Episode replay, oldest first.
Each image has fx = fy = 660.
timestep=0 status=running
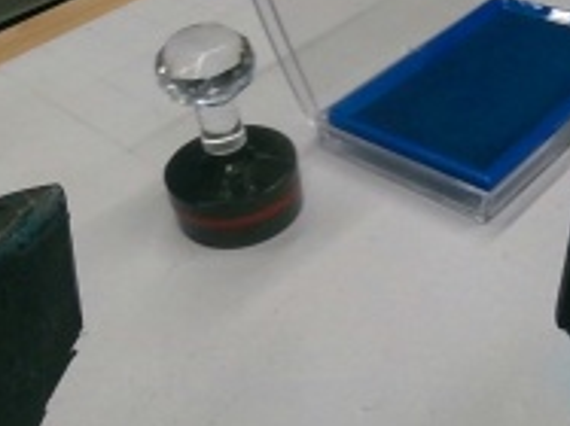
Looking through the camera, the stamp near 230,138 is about 245 millimeters away.
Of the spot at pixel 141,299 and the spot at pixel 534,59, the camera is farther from the spot at pixel 534,59.
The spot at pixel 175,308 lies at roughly 232 millimeters from the camera.
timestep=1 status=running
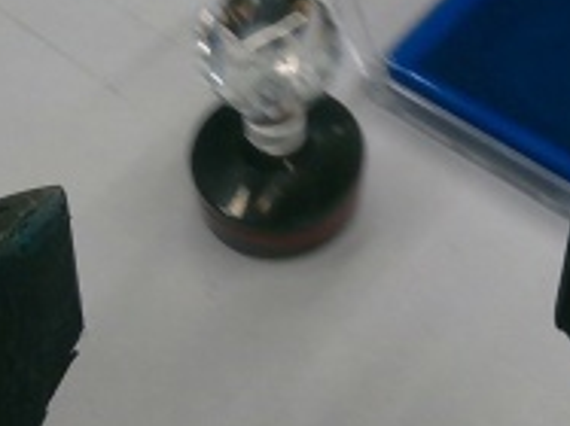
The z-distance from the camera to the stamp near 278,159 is 188 millimeters.
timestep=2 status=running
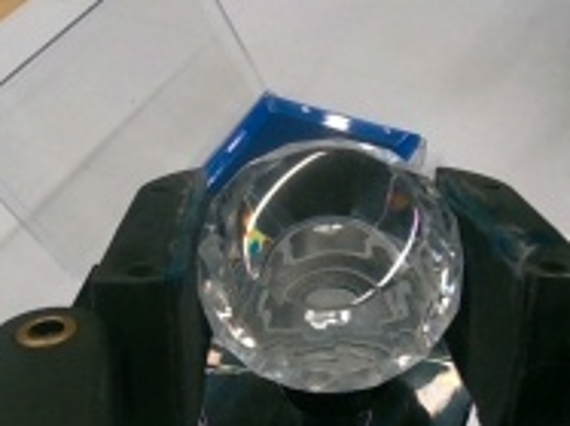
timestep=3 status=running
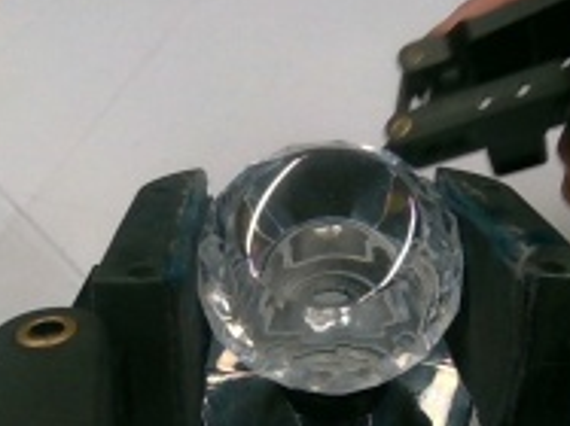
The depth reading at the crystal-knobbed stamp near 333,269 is 97 millimeters.
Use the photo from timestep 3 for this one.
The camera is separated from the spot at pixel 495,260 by 90 millimeters.
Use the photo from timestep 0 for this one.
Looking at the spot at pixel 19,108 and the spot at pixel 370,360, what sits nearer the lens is the spot at pixel 370,360.
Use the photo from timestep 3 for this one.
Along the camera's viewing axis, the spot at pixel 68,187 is 344 millimeters out.
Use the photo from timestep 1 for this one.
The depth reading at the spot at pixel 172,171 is 221 millimeters.
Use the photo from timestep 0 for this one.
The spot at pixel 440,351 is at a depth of 203 millimeters.
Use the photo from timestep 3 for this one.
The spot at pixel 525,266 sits 82 millimeters from the camera.
